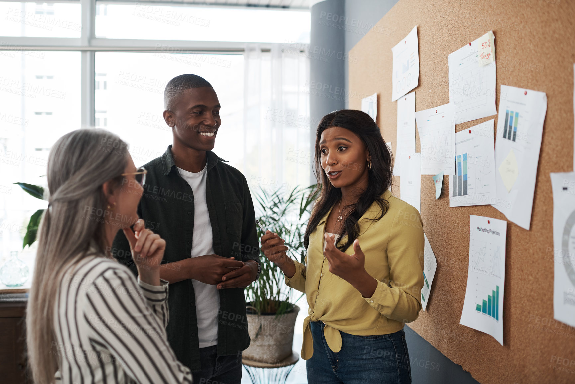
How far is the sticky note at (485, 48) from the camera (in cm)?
121.3
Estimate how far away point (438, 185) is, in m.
1.53
